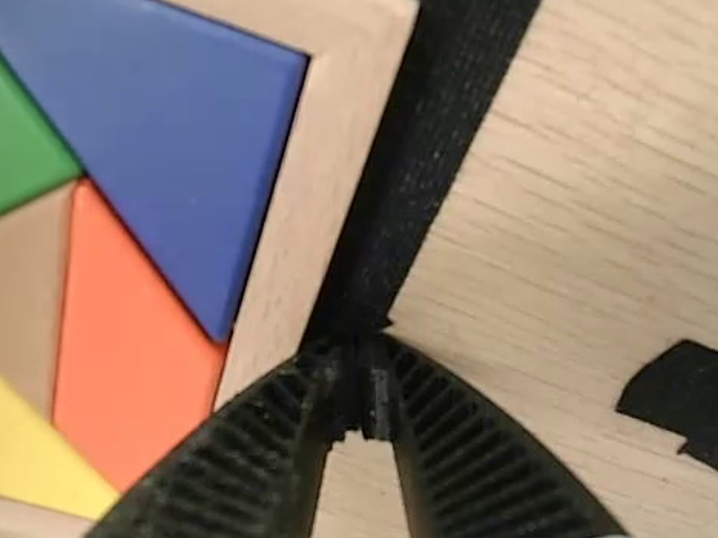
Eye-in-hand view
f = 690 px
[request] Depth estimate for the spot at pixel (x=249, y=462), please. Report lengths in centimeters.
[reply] 9.3 cm
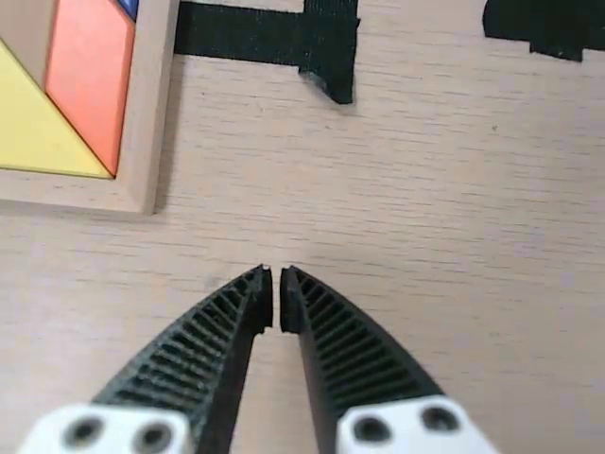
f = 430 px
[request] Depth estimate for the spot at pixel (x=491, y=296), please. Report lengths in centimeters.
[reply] 14.2 cm
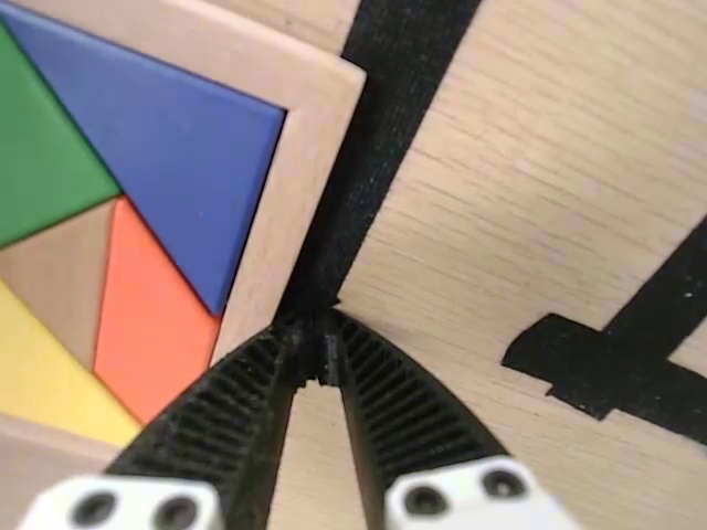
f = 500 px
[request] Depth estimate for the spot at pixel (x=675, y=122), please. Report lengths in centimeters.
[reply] 9.2 cm
